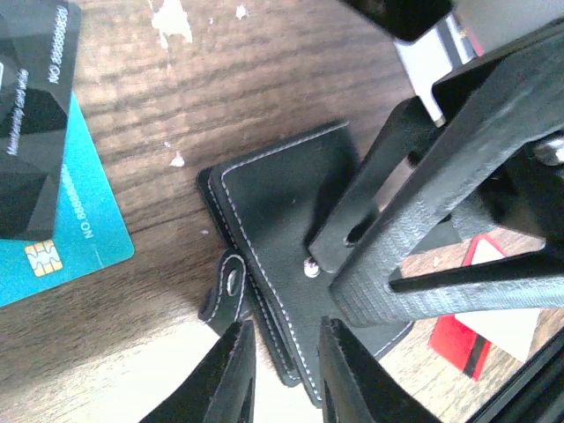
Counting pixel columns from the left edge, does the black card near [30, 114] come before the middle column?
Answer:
yes
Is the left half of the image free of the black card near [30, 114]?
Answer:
no
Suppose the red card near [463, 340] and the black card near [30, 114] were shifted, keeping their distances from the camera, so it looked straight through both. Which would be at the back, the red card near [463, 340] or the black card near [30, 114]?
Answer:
the red card
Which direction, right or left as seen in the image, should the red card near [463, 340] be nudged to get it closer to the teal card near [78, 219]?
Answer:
left
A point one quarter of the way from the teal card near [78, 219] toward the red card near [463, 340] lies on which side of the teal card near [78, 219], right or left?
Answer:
right
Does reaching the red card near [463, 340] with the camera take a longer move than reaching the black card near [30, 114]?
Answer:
yes
